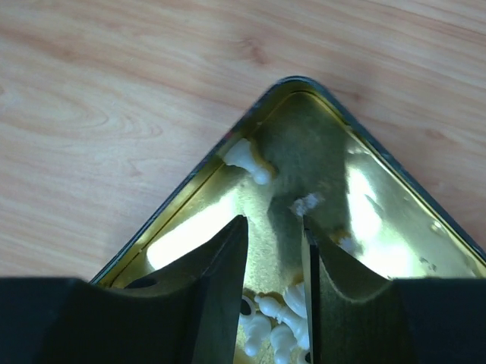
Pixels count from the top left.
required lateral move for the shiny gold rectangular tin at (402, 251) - right
